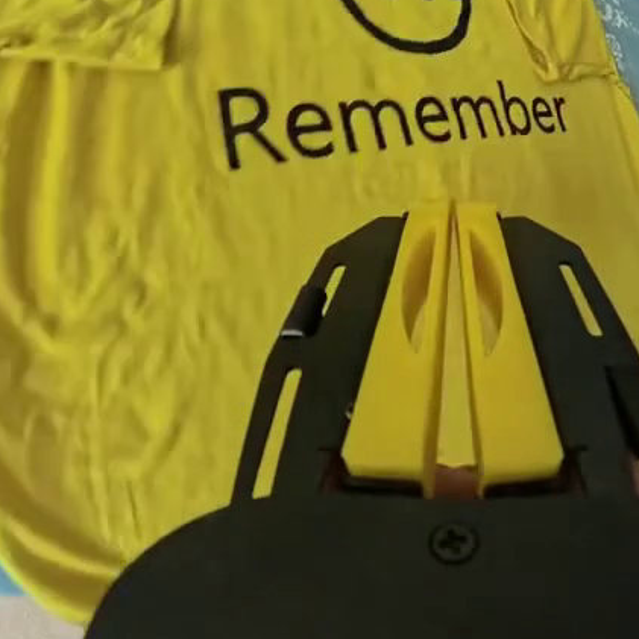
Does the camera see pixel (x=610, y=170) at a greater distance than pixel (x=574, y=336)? Yes
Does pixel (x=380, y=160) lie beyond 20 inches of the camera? No
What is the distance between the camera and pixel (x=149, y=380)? 10.1 inches
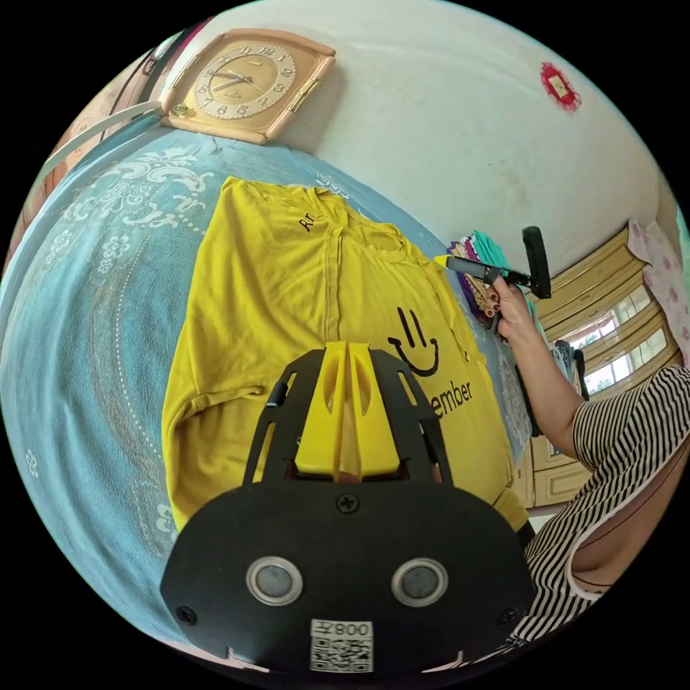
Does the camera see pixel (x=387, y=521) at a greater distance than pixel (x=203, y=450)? No
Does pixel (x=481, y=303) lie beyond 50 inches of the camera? No
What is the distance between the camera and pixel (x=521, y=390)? 36.4 inches
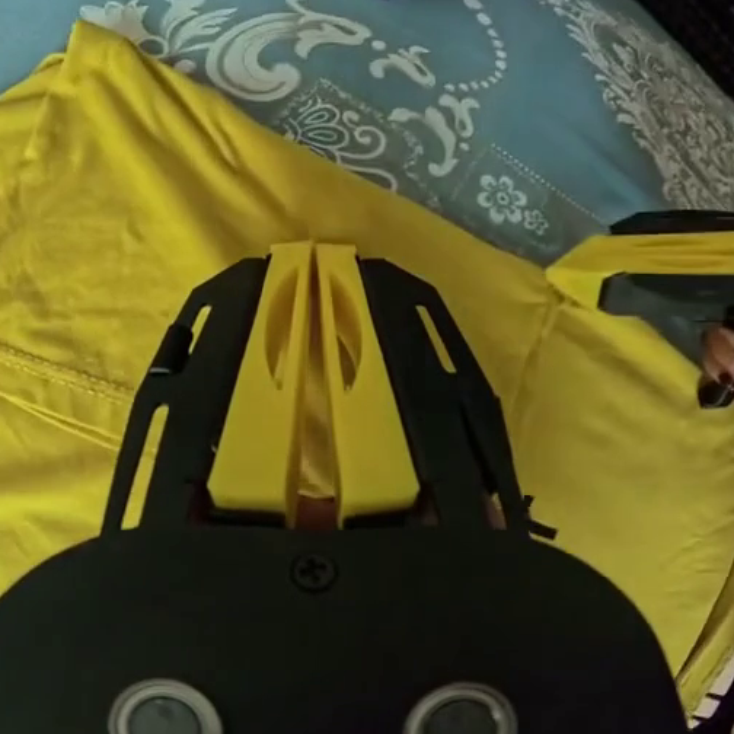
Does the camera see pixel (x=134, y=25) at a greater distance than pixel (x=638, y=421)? No
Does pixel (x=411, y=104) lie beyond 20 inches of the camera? No
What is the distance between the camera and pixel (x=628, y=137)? 13.8 inches
